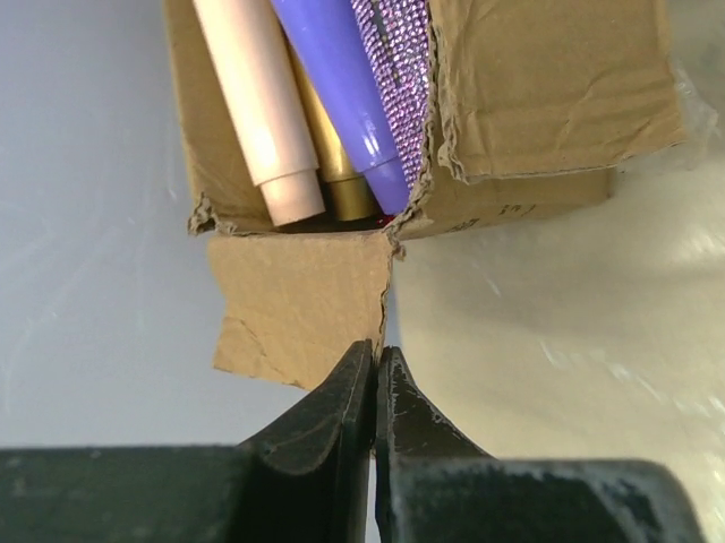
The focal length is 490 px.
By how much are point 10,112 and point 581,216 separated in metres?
0.268

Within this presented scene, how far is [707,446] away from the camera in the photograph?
0.194 m

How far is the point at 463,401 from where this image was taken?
0.291 m

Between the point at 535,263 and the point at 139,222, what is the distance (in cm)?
20.7

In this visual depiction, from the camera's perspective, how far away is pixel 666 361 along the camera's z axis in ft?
0.668

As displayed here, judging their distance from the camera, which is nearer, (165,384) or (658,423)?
(658,423)

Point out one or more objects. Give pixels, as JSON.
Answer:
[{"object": "cardboard box", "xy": [552, 92]}, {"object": "peach microphone", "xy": [258, 102]}, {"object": "gold microphone", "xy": [331, 187]}]

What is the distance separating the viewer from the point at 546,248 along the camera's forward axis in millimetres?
241

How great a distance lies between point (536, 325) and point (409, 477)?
236mm

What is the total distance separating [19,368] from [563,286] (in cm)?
25.4

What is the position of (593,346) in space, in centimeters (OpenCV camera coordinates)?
(11.2, 3.7, 22.8)

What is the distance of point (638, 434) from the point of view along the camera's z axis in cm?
21.6

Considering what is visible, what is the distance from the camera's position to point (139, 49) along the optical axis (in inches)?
10.58

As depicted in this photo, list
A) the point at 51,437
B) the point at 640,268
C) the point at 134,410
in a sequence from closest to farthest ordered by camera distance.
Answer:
the point at 640,268
the point at 51,437
the point at 134,410

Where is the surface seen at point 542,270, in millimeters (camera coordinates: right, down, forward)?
(93, 0, 244)

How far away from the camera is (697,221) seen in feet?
0.622

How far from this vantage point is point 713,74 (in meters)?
0.180
